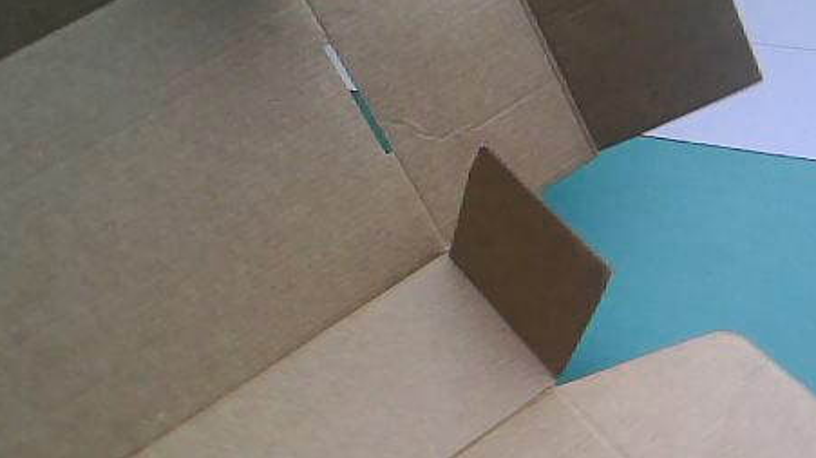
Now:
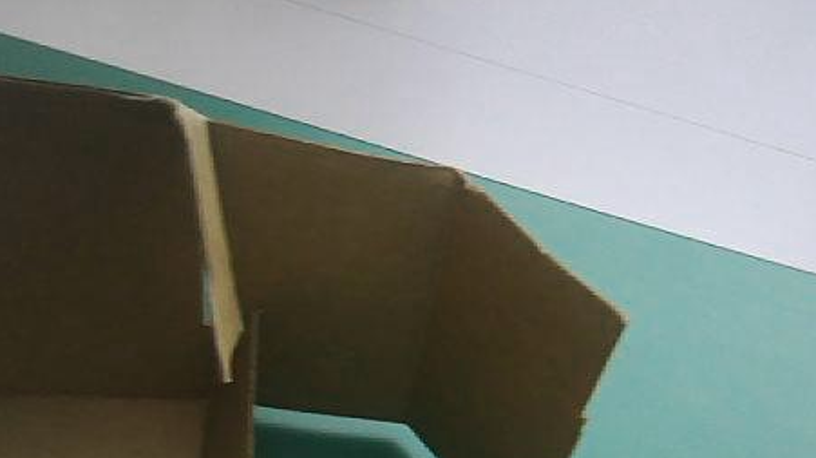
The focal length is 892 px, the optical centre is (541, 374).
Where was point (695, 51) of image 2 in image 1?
out of view
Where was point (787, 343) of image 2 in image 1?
out of view
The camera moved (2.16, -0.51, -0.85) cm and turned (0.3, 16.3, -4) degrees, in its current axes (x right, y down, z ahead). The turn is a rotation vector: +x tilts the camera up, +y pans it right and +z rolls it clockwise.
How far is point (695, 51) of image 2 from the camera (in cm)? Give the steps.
In image 1: out of view, so can't triangulate
Depth by eye ~ 94.8 cm
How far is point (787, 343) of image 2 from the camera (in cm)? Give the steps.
In image 1: out of view, so can't triangulate
Depth by eye ~ 66.6 cm
